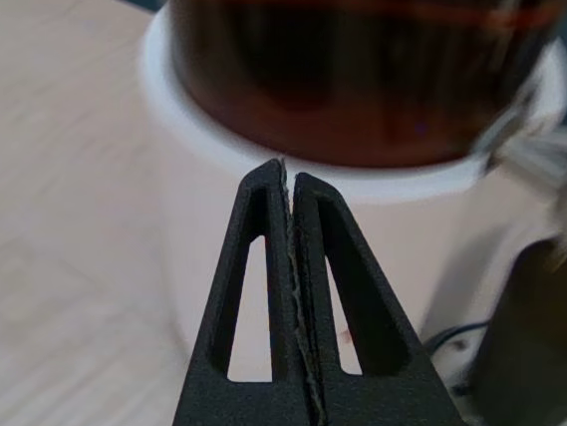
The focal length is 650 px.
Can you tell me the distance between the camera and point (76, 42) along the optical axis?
732 mm

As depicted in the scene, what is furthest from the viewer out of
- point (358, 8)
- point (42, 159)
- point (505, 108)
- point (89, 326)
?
point (42, 159)

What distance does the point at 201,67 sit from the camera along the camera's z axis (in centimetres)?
27.7

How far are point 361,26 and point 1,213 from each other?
0.430 meters

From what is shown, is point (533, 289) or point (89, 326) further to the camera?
point (89, 326)

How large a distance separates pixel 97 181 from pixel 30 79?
0.182 meters

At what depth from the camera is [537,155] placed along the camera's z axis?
27.8 centimetres

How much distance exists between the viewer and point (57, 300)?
497 millimetres

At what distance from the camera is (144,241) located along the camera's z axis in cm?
54.2

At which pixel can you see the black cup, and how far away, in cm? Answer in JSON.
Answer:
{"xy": [558, 352], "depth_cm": 31.6}

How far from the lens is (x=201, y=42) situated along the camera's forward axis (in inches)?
10.54

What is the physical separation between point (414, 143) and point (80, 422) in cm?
30.6

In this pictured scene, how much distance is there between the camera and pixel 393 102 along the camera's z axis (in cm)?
25.3

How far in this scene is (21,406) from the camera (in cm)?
43.8

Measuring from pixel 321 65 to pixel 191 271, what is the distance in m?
0.161

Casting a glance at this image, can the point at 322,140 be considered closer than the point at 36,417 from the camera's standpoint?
Yes

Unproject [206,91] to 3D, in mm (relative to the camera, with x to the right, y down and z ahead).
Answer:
(-34, -54, 285)

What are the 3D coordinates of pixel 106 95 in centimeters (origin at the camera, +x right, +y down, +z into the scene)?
(-18.8, -12.4, 67.0)
